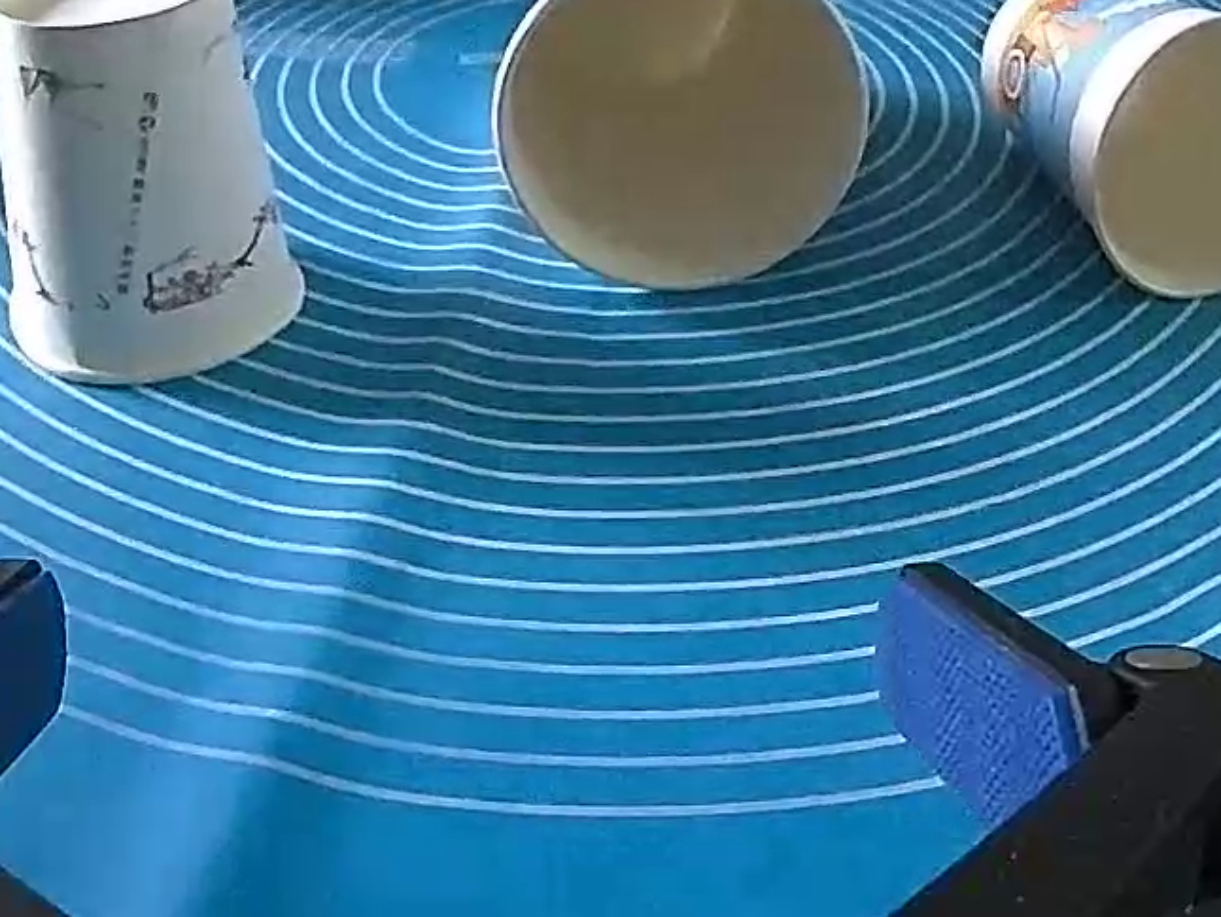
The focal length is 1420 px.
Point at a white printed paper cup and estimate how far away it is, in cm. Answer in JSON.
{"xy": [131, 167], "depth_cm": 27.0}
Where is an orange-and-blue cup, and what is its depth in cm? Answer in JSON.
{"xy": [1159, 123], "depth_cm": 28.5}
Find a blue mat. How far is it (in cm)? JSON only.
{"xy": [592, 539], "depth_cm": 24.4}
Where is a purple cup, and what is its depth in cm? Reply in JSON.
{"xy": [671, 104], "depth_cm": 29.6}
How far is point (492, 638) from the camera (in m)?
0.224
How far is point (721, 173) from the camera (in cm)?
30.1
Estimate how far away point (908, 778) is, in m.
0.195
